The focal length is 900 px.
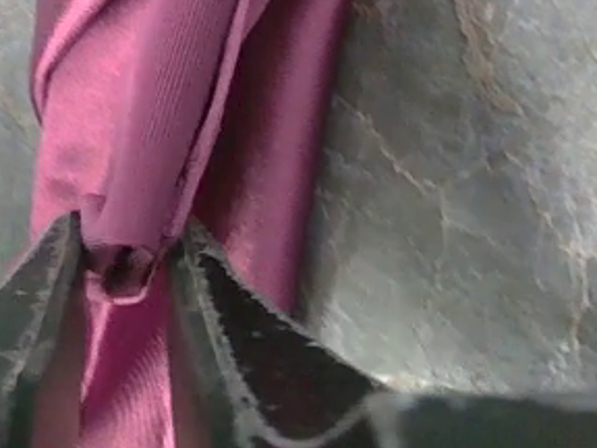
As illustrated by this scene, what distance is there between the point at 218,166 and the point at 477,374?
5.6cm

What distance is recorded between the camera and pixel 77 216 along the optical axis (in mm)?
141

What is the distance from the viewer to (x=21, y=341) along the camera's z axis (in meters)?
0.090

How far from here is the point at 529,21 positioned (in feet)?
0.475

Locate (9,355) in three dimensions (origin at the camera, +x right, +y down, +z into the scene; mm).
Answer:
(-28, 13, 85)

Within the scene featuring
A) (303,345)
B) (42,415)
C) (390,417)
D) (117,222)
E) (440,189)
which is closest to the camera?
(390,417)

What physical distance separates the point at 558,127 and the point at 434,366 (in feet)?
0.146

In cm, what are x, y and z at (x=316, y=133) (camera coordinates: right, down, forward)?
(0.3, -1.7, 16.7)

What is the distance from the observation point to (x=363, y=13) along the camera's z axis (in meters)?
0.166

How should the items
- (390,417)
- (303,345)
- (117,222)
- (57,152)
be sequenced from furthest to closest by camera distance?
1. (57,152)
2. (117,222)
3. (303,345)
4. (390,417)

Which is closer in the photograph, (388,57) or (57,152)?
(388,57)

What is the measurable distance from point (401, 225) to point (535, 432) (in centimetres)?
12.6

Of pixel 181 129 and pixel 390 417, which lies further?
pixel 181 129

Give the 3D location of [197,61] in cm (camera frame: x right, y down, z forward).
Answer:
(-1.5, -2.5, 13.4)

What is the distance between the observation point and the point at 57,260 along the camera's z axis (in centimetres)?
11.6

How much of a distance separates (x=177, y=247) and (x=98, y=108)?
0.077 meters

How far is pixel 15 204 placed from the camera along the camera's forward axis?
254 millimetres

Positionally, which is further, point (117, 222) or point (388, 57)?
point (388, 57)

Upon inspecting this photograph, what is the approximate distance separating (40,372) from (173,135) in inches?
2.25

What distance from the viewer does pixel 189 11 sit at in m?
0.134

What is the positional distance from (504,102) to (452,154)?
1.2cm

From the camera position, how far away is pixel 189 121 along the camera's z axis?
134 mm

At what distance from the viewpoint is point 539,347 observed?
14.6 cm
